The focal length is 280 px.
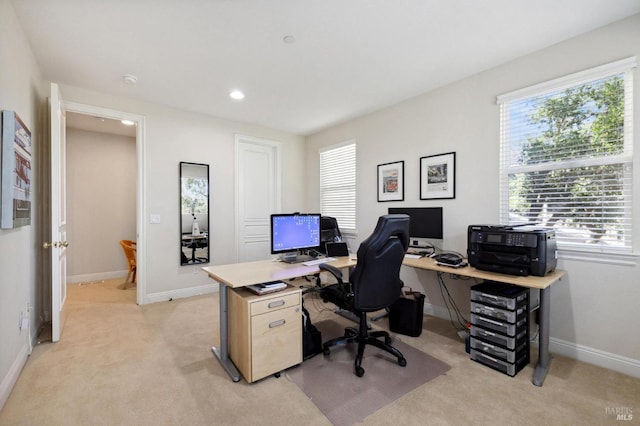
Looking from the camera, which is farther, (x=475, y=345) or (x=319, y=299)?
(x=319, y=299)

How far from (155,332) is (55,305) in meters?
0.88

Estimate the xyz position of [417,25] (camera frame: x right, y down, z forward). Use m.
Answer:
(0.74, -1.43, 2.16)

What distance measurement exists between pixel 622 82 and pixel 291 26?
254 centimetres

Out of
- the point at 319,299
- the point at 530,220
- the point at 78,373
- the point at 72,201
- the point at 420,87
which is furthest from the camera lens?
the point at 72,201

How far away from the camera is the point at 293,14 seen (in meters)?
2.04

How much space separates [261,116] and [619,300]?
433 centimetres

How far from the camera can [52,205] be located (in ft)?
8.34

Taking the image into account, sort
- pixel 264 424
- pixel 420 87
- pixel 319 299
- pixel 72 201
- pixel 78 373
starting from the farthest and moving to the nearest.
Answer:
pixel 72 201
pixel 319 299
pixel 420 87
pixel 78 373
pixel 264 424

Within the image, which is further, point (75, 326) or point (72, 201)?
point (72, 201)

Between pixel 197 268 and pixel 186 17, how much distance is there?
3154mm

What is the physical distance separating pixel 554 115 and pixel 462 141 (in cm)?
78

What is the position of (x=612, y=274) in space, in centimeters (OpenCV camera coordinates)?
(225, 47, 218)

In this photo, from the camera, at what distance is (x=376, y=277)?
214 centimetres

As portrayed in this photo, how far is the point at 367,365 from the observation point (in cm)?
225

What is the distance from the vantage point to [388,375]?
6.91 feet

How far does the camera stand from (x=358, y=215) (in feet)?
14.0

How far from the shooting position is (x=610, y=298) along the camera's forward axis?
2.19m

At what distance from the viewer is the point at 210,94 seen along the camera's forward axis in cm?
343

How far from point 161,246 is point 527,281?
13.3 feet

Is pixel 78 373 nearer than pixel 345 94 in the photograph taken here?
Yes

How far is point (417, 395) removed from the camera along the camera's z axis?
6.19 ft

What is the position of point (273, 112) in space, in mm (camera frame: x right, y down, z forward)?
(-668, -1443, 4066)
